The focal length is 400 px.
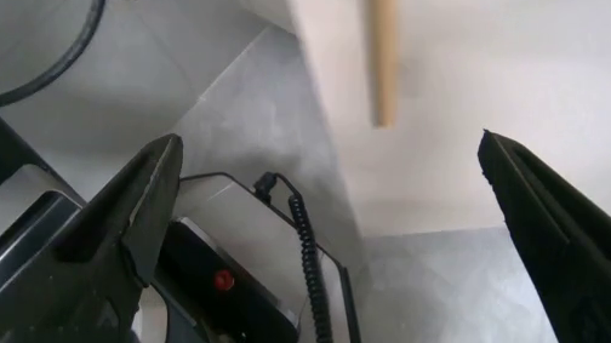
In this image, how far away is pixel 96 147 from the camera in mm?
848

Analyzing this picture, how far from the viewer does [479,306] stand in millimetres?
721

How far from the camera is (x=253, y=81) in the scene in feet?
3.200

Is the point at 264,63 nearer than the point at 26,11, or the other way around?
the point at 26,11

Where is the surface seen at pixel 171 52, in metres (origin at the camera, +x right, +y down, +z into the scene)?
(-0.290, -0.258, 0.850)

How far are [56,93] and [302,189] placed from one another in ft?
1.651

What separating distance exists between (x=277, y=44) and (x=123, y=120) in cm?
41.5

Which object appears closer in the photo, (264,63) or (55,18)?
(55,18)

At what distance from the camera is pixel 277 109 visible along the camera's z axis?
93.7cm

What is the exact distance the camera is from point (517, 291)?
0.717 m

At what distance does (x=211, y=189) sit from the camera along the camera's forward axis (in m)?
0.623

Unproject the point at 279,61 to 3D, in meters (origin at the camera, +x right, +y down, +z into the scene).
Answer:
(-0.064, -0.276, 0.982)

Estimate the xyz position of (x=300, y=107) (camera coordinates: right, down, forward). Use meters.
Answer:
(-0.012, -0.151, 0.928)

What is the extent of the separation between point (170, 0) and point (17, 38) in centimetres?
27.7

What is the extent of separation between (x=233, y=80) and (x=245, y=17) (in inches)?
6.13

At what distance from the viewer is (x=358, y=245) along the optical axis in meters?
0.795

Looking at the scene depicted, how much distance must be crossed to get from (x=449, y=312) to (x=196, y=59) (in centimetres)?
75.0

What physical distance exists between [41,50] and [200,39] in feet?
1.078

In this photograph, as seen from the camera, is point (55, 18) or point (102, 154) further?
point (102, 154)

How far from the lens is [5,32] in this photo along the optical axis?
0.593m

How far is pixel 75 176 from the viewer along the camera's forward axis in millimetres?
851
